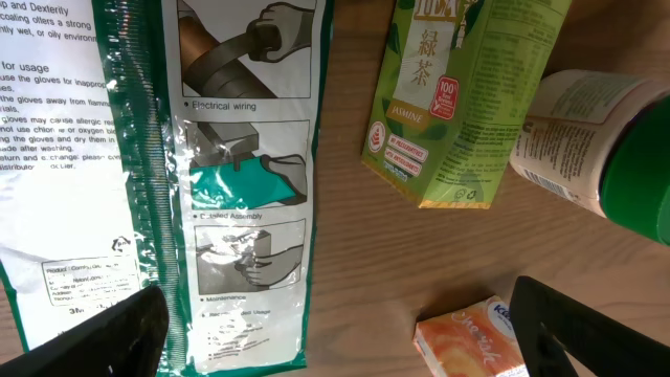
Prompt: camera frame is x right, y down, z forward. where is the packet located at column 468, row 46, in cm?
Response: (4.7, -4.8, 11.6)

Prompt: What are the components, in cm, of the vector that starts at the fingertips and ends at the barcode? Use camera axes x right, y down, z forward.
Response: (11.5, -3.4, 7.9)

